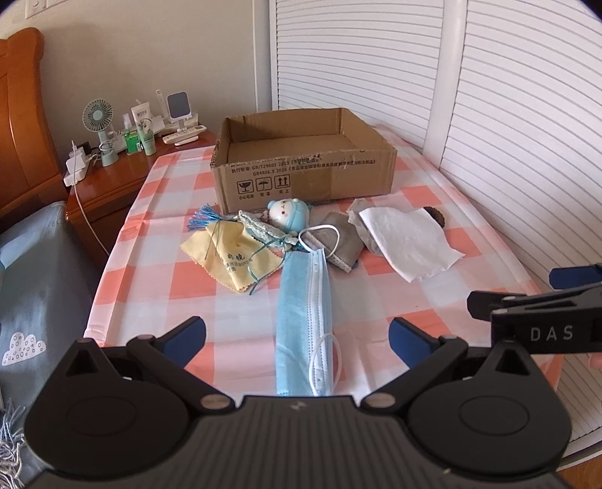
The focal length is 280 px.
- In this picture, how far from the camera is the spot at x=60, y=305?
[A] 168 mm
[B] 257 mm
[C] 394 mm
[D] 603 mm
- C
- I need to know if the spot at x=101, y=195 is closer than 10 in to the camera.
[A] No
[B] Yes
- A
